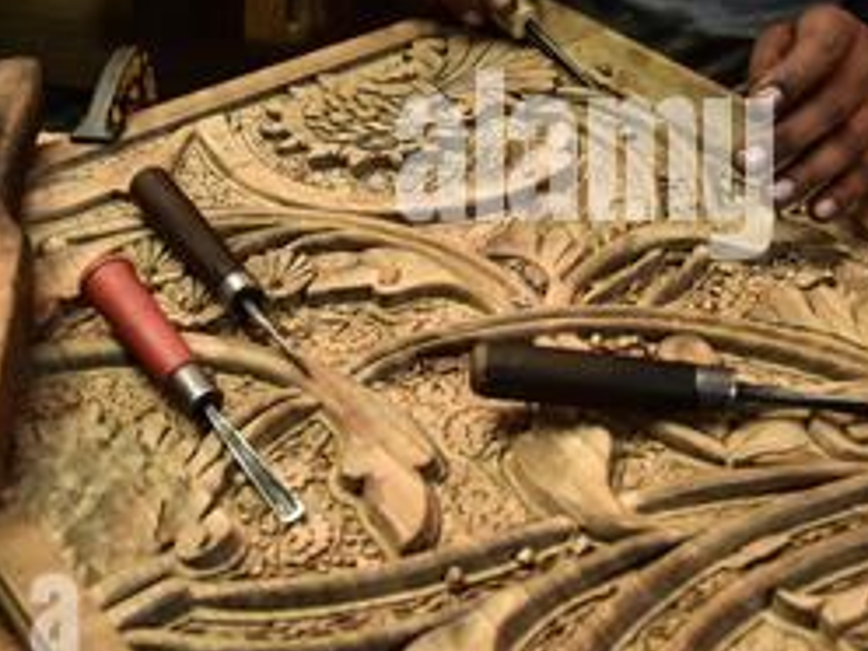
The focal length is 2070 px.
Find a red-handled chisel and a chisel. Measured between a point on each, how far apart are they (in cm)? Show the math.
Red-handled chisel: pixel (176, 369), depth ≈ 111.9 cm
Chisel: pixel (631, 383), depth ≈ 110.5 cm
Gap in the image plane ≈ 24.6 cm
Depth gap = 111.9 − 110.5 = 1.4 cm
Straight-line distance = √(gap in the image plane² + depth gap²) = √(24.6² + 1.4²) = 24.6 cm
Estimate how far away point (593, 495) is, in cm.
106.2
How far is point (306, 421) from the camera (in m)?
1.119
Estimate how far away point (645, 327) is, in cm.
118.0
